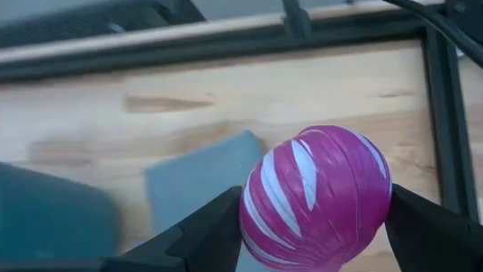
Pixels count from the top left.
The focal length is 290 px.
Across, is the magenta ball bigger than 100 mm? Write 1 for yes and 0 for no.
0
Estimate the camera's range to the grey slab. No need to be exact.
About 239 mm
Which object lies further away from the lens, the bench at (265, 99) or the teal tub?
The bench
